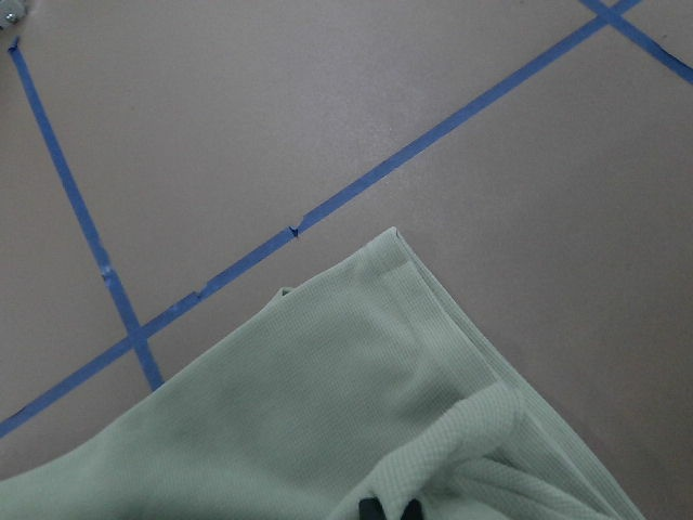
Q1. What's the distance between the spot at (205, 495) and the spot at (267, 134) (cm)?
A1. about 24.5 cm

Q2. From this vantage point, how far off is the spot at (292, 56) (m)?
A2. about 0.401 m

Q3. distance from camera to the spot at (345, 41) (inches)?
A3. about 15.6 in

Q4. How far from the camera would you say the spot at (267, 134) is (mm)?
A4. about 375 mm

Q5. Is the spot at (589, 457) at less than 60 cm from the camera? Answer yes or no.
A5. yes

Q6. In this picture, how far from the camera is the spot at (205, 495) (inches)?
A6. about 11.1 in

